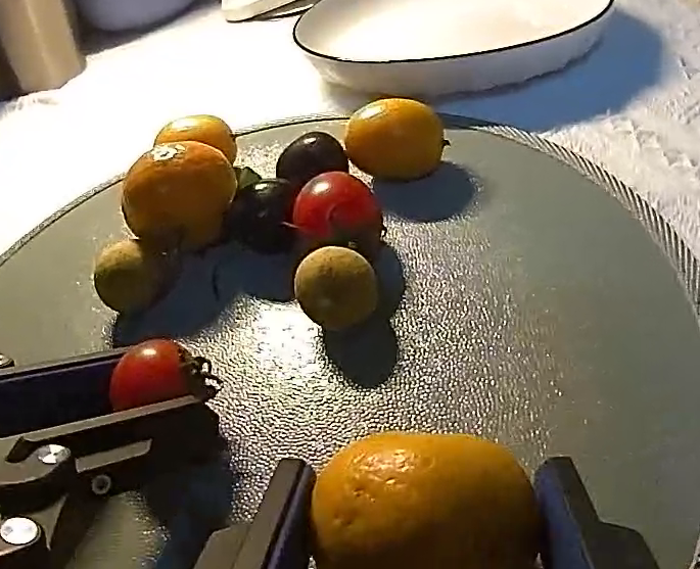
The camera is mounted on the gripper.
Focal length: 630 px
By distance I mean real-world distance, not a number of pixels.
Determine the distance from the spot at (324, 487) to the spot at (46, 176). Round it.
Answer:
31 cm
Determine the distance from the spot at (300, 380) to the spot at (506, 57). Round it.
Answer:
17 cm
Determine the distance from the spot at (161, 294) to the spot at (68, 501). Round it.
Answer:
12 cm
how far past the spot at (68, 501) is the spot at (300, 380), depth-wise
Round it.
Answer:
7 cm
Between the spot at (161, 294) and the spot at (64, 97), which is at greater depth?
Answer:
The spot at (64, 97)
